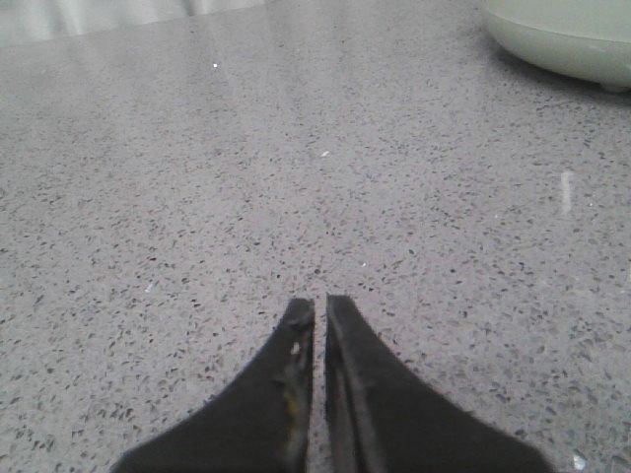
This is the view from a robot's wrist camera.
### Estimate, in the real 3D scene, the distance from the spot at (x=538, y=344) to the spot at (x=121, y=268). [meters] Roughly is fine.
0.17 m

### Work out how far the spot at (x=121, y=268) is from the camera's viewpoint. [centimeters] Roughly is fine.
22 cm

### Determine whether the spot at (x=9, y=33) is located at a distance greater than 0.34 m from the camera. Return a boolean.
True

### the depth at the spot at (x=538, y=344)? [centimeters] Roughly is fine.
15 cm

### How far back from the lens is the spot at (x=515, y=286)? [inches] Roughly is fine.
7 in

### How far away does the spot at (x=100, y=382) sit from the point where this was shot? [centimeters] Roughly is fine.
17 cm

